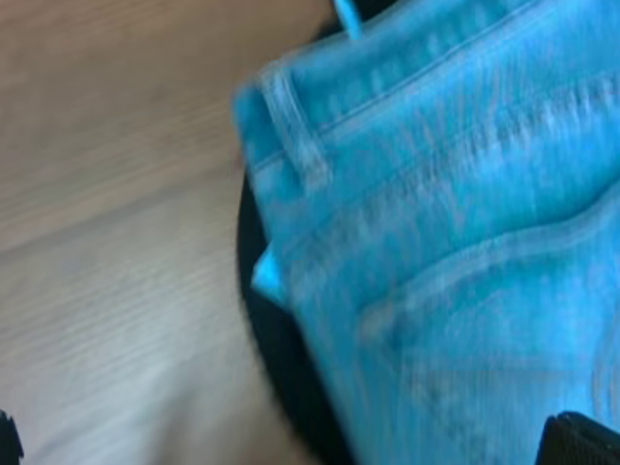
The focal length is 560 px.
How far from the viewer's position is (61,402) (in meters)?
0.235

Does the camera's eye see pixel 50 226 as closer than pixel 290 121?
No

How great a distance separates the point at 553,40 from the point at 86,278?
0.725ft

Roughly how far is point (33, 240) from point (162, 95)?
9.5 centimetres

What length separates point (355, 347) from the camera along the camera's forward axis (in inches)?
8.72

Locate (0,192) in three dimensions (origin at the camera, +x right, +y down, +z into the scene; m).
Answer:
(-0.146, -0.019, 0.255)

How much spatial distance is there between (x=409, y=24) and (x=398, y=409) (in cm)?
15.3

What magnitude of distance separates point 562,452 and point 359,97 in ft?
0.532

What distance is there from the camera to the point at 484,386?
216 mm

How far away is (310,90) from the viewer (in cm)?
22.5

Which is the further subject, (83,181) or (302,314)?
(83,181)

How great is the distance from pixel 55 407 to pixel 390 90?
0.636ft

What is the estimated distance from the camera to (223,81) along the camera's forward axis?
28.8 cm

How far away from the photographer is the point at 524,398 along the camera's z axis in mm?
217

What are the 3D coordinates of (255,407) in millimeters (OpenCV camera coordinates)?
(-25, 78, 247)

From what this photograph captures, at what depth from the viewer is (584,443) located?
8.4cm

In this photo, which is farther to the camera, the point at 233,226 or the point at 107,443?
the point at 233,226

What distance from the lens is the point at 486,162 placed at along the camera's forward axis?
0.218 meters

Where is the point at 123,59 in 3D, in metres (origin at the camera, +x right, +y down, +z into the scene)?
(-0.096, -0.089, 0.282)

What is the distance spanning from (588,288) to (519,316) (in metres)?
0.030

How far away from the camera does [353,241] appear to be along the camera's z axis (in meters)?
0.223
